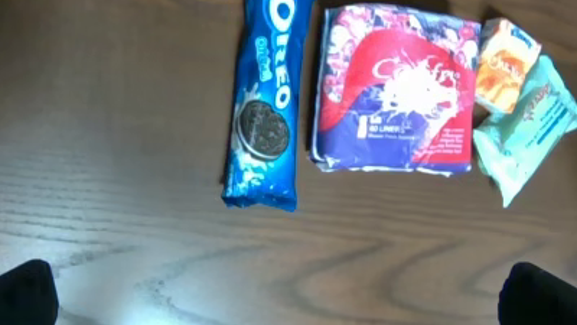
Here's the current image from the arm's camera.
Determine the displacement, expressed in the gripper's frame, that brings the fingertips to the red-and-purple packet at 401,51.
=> It's 9.2 centimeters right, 3.1 centimeters down and 26.1 centimeters forward.
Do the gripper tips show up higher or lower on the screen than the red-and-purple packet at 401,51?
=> In the 2D image, the gripper tips appear lower than the red-and-purple packet at 401,51.
